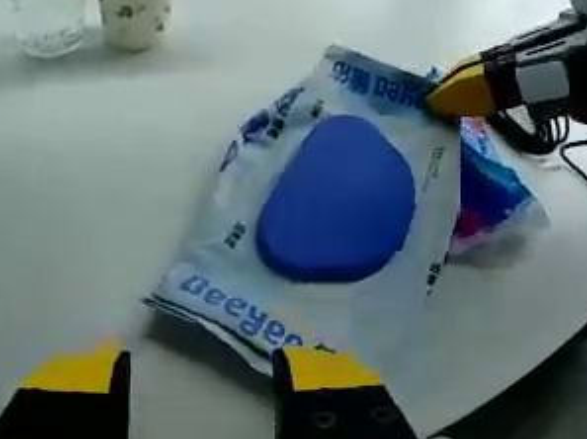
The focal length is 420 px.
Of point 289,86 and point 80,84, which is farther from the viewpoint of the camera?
point 289,86

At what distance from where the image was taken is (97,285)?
0.558ft

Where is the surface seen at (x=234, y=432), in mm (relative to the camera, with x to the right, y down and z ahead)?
(-20, 86, 153)

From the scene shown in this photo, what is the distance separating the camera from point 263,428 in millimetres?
157

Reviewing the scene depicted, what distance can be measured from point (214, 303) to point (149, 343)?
3.3cm

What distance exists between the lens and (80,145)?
210 mm

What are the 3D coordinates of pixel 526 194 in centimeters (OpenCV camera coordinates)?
(14.8, -1.0, 23.3)

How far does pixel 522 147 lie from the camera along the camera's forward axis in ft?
1.057

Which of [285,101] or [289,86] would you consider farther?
[289,86]

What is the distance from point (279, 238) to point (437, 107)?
0.133m

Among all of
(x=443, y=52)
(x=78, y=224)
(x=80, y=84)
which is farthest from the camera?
(x=443, y=52)

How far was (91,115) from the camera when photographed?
22.4 centimetres

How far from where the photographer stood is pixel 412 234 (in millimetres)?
221

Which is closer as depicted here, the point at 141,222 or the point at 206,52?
the point at 141,222

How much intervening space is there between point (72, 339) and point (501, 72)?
0.250m

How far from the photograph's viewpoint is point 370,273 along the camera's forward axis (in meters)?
0.203

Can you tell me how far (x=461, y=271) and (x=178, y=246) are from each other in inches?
6.25

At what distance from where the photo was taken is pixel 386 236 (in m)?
0.214

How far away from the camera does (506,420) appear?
18.6 centimetres

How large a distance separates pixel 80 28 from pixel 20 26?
45 millimetres

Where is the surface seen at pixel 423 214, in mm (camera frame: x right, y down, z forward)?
(74, -1, 227)

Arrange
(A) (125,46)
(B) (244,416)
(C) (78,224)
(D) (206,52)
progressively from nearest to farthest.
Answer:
(B) (244,416)
(C) (78,224)
(A) (125,46)
(D) (206,52)

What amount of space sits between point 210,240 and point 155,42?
172 mm
